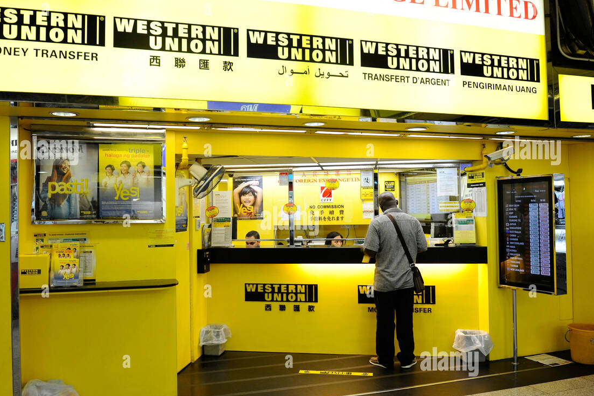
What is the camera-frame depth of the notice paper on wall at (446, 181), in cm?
563.3
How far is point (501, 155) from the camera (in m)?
4.895
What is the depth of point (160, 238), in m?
3.980
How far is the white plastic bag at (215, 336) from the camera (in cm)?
547.7
